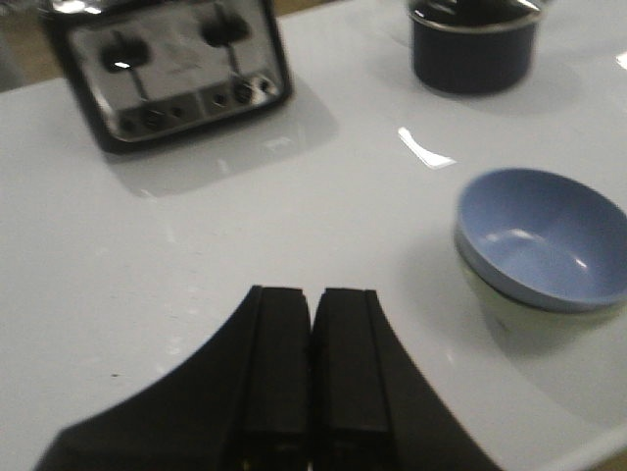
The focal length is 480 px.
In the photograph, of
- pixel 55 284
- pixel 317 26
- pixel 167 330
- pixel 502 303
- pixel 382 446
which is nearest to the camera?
pixel 382 446

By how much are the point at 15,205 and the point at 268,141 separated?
313mm

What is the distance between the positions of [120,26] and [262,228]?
0.27 metres

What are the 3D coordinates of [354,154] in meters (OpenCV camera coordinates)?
(0.048, -0.071, 0.576)

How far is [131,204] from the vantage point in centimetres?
55.6

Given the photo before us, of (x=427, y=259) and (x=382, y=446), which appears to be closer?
(x=382, y=446)

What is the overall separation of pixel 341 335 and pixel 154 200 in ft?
1.64

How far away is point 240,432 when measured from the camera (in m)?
0.07

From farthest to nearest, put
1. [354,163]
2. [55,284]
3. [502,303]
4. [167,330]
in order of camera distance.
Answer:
[354,163] → [55,284] → [167,330] → [502,303]

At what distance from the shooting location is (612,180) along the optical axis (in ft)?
1.60

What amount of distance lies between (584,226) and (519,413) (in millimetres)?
162

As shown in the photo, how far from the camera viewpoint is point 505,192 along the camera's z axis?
1.350 feet

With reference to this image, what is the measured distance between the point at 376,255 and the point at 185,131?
310 millimetres

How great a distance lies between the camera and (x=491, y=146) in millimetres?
553

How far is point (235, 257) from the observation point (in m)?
0.47

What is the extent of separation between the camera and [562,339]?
0.37 metres

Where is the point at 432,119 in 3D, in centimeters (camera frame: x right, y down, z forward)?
(15.0, -11.9, 60.9)

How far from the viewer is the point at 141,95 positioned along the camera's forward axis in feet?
1.89

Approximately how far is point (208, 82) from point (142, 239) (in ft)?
0.70

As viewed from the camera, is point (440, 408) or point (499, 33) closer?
point (440, 408)

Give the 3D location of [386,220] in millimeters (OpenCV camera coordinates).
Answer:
(73, 7, 487)

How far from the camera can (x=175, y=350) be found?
40.2 centimetres

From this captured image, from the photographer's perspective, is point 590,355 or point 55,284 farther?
point 55,284
